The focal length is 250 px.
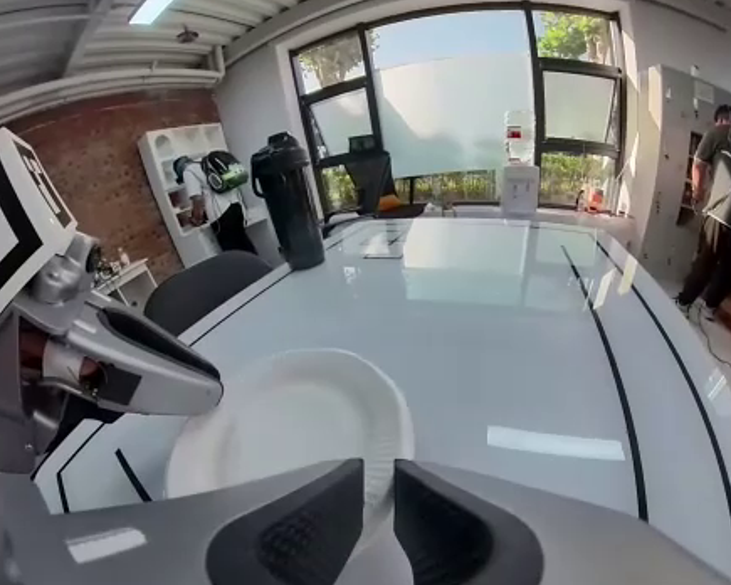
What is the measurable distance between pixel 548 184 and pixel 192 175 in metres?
3.612

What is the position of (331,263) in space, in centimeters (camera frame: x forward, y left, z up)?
(43.0, 5.7, 5.0)

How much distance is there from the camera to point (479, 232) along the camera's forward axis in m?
0.457

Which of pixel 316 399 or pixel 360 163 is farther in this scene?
pixel 360 163

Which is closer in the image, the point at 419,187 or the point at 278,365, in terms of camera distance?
the point at 278,365

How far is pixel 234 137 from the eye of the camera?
2.964 meters

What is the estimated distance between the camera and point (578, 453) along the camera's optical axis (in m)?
0.098

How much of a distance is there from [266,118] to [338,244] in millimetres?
3199

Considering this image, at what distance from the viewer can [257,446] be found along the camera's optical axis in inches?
5.16

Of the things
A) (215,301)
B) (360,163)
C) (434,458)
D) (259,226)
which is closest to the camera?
(434,458)

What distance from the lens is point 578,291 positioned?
0.236m

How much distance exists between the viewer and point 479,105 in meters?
2.199

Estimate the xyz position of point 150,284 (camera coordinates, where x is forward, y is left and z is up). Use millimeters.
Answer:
(1961, 1955, 133)

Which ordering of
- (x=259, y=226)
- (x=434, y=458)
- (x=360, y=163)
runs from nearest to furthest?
(x=434, y=458) → (x=360, y=163) → (x=259, y=226)

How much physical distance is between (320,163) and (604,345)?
11.638ft

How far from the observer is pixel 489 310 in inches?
9.25

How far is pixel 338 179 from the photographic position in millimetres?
3233

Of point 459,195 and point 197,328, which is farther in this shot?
point 459,195

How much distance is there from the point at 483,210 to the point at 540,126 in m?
1.070

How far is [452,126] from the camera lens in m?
2.408

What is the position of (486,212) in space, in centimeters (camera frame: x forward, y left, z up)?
(241.1, -121.0, 84.0)

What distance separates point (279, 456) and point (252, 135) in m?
3.721

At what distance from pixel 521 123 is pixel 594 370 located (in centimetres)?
240.6
